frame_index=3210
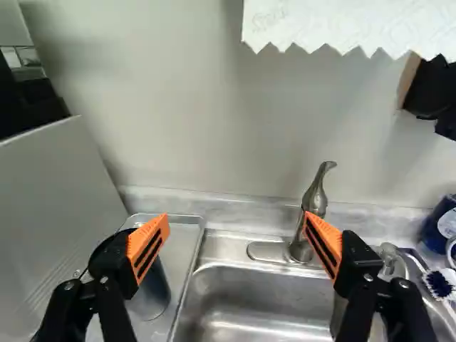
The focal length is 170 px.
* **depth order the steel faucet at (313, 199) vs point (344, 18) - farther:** the steel faucet at (313, 199)
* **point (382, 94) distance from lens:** 0.32 m
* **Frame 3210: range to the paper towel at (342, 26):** 0.12 m
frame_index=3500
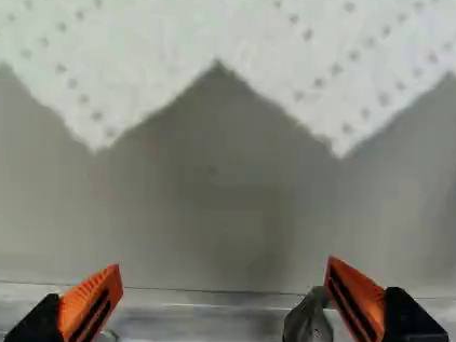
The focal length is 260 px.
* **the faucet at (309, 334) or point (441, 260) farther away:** point (441, 260)
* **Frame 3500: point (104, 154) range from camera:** 0.27 m
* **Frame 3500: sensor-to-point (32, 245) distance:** 0.33 m
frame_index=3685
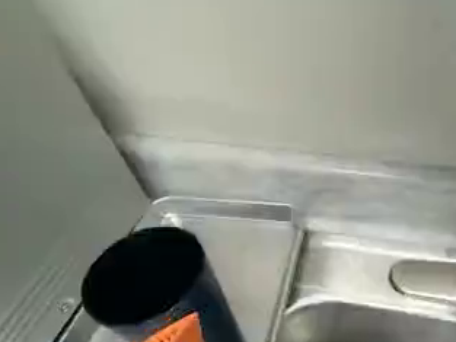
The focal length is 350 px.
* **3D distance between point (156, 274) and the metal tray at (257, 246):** 0.18 m
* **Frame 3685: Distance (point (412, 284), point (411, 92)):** 0.22 m
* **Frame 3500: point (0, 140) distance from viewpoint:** 0.26 m
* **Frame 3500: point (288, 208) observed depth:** 0.29 m
